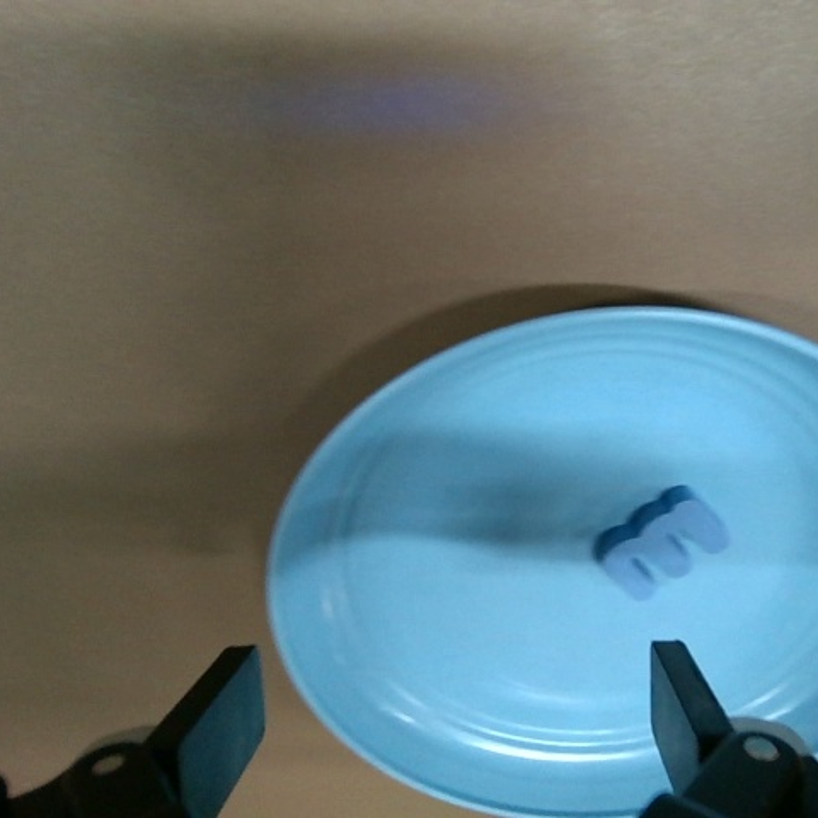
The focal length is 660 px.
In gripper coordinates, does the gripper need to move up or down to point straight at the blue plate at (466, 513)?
Up
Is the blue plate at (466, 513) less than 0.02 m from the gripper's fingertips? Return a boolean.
False
